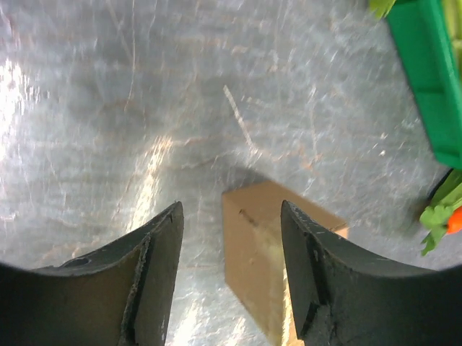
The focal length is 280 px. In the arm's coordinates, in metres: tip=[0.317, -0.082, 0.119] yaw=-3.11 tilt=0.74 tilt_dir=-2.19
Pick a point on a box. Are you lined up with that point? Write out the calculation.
Box: pixel (255, 275)
Spot straight below the gripper: (170, 163)
Offset right in the picture ≈ 0.050 m
Offset up in the picture ≈ -0.093 m
Picture right, in the arm's axes = (cos(yaw), sin(yaw)) = (cos(-3.11), sin(-3.11)) = (-1.000, -0.032)
Picture up, in the arm's axes = (-sin(yaw), cos(yaw)) = (0.032, -1.000)
Move = offset right × picture right + offset up × picture up = 0.050 × (-1.000, -0.032) + (-0.093) × (0.032, -1.000) = (-0.053, 0.091) m
Goal = tip + move = (0.317, -0.082) + (-0.053, 0.091) = (0.264, 0.009) m
Distance to move = √((-0.053)² + 0.091²) = 0.105 m
Lined up (within 0.02 m)? 0.105 ≥ 0.02, so no
